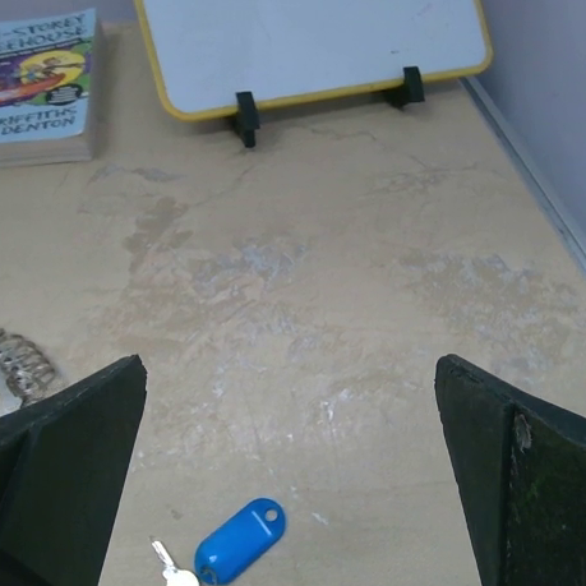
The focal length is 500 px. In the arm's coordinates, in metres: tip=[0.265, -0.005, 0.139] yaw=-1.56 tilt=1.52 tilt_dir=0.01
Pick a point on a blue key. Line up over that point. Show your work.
Blue key: at (230, 549)
Spot straight below the gripper: (279, 494)
Offset right in the image ≈ -0.022 m
Offset up in the image ≈ -0.028 m
Image right, in the arm's axes = (cos(yaw), sin(yaw)) = (cos(-1.56), sin(-1.56)) = (0.011, -1.000)
Image up, in the arm's axes = (-sin(yaw), cos(yaw)) = (1.000, 0.011)
Move = offset right · image right + offset up · image up = -0.022 · (0.011, -1.000) + (-0.028) · (1.000, 0.011) = (-0.028, 0.022) m
Target = tip + move = (0.265, -0.005) + (-0.028, 0.022) = (0.237, 0.017) m
Distance to move = √((-0.028)² + 0.022²) = 0.036 m
Lined up before the move (within 0.02 m)? 0.036 ≥ 0.02, so no
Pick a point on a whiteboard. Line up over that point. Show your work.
Whiteboard: at (290, 51)
Spot straight below the gripper: (279, 494)
Offset right in the image ≈ 0.006 m
Offset up in the image ≈ 0.338 m
Image right, in the arm's axes = (cos(yaw), sin(yaw)) = (cos(-1.56), sin(-1.56)) = (0.011, -1.000)
Image up, in the arm's axes = (-sin(yaw), cos(yaw)) = (1.000, 0.011)
Move = offset right · image right + offset up · image up = 0.006 · (0.011, -1.000) + 0.338 · (1.000, 0.011) = (0.338, -0.002) m
Target = tip + move = (0.265, -0.005) + (0.338, -0.002) = (0.603, -0.007) m
Distance to move = √(0.338² + (-0.002)²) = 0.338 m
Lined up before the move (within 0.02 m)? 0.338 ≥ 0.02, so no
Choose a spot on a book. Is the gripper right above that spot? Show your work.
Book: at (14, 101)
Spot straight below the gripper: (279, 494)
Offset right in the image ≈ -0.220 m
Offset up in the image ≈ 0.305 m
Image right, in the arm's axes = (cos(yaw), sin(yaw)) = (cos(-1.56), sin(-1.56)) = (0.011, -1.000)
Image up, in the arm's axes = (-sin(yaw), cos(yaw)) = (1.000, 0.011)
Move = offset right · image right + offset up · image up = -0.220 · (0.011, -1.000) + 0.305 · (1.000, 0.011) = (0.303, 0.223) m
Target = tip + move = (0.265, -0.005) + (0.303, 0.223) = (0.568, 0.218) m
Distance to move = √(0.303² + 0.223²) = 0.376 m
Lined up (within 0.02 m)? 0.376 ≥ 0.02, so no
